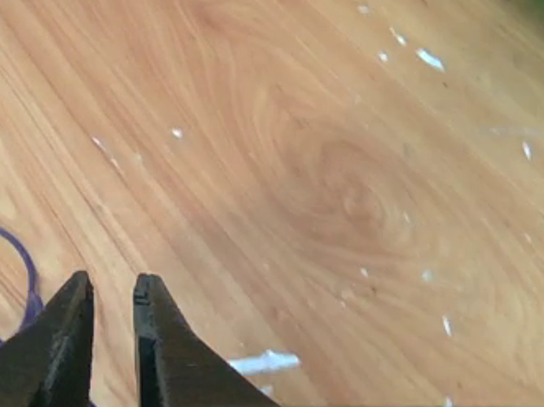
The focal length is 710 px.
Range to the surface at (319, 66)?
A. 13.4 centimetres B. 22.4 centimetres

B

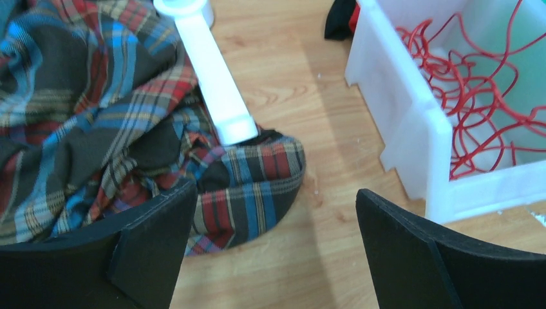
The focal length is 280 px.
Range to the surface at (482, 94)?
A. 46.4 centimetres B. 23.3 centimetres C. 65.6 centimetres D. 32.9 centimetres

B

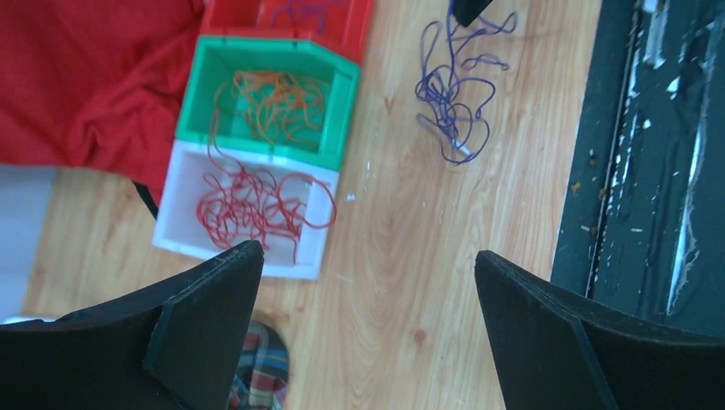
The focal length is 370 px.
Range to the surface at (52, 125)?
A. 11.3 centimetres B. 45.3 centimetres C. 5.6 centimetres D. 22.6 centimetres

B

